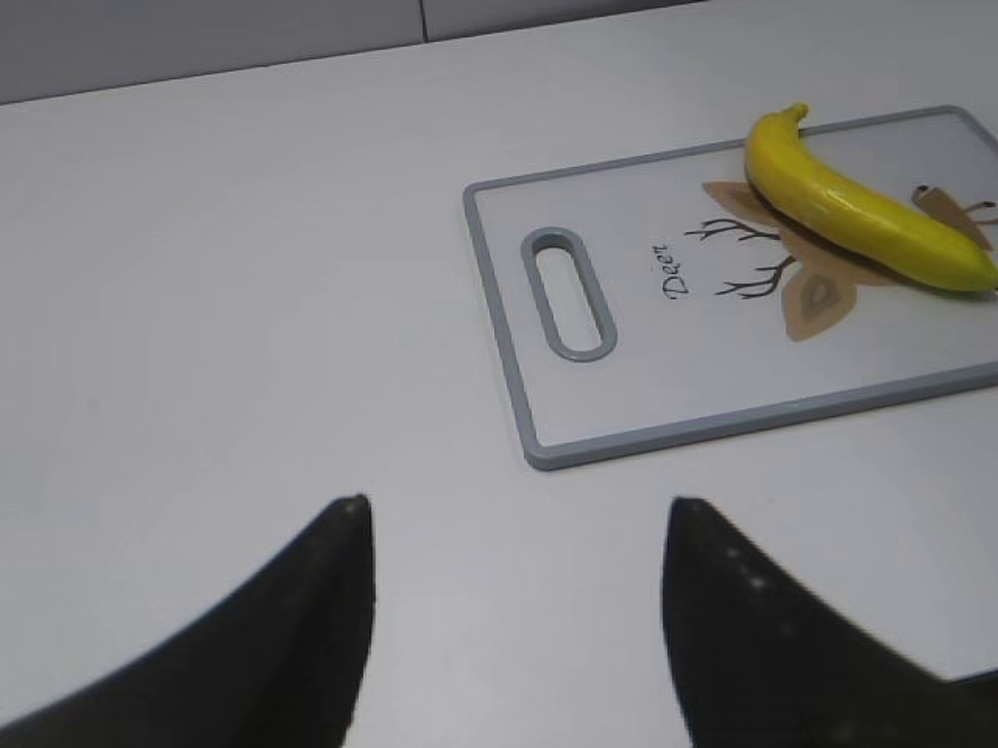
Operator: how far left-right is the grey-rimmed board located at (739,328) relative to the hand
Measure in centimeters.
Robot: 12.8 centimeters to the right
Operator: Going 50 centimeters along the direction the fingers point: short of the grey-rimmed board located at (739,328) still? True or false?
Robot: False
